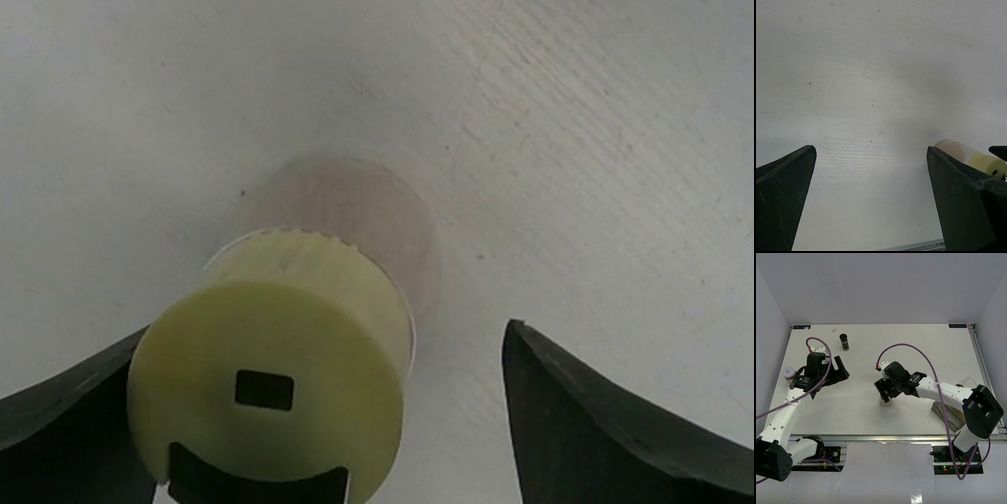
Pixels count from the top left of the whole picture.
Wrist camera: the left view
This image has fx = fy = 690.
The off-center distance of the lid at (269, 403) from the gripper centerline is 10 mm to the left.
